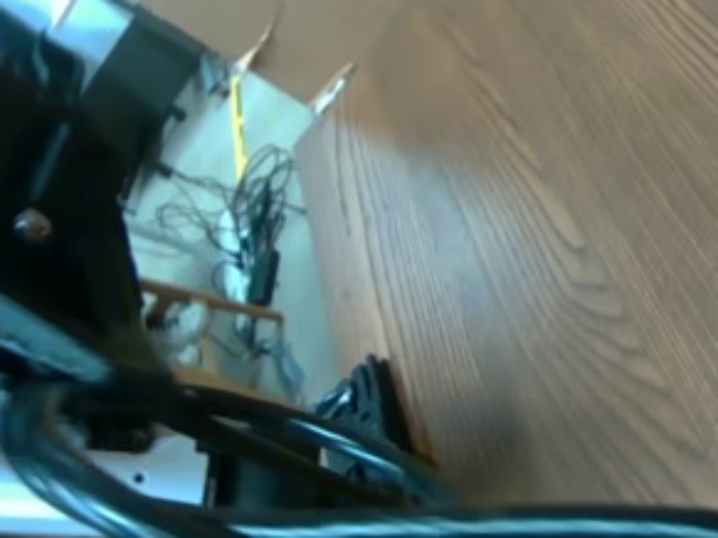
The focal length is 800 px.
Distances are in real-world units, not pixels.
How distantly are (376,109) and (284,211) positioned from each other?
2.150 metres

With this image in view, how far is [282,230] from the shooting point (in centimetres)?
297.6

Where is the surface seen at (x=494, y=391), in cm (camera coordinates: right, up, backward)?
(10.0, -8.9, -57.3)

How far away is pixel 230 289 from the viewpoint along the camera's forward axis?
10.287 feet

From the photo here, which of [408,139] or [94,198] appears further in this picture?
[408,139]

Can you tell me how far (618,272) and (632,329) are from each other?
0.045 m

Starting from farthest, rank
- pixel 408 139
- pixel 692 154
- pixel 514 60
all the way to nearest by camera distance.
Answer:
1. pixel 408 139
2. pixel 514 60
3. pixel 692 154

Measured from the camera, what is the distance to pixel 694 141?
51.2cm

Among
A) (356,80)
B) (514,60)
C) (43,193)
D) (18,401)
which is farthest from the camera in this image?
(356,80)

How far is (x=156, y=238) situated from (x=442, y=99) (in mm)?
3059

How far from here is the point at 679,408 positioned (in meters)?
0.446

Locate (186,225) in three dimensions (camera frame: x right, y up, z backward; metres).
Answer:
(-0.738, 0.188, -3.654)

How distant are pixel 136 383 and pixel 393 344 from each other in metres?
0.568

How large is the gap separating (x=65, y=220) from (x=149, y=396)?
6.8 centimetres

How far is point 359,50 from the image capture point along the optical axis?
95.2 centimetres

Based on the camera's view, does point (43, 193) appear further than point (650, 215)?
No

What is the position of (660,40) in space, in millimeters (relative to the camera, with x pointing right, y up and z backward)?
(225, 171, -574)

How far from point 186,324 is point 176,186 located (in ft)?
4.669

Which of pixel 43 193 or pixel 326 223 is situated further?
pixel 326 223

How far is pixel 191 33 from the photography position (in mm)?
909

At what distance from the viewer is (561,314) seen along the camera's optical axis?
0.549 meters

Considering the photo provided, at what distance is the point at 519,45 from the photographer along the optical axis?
71.5cm

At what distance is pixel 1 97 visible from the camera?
7.43 inches
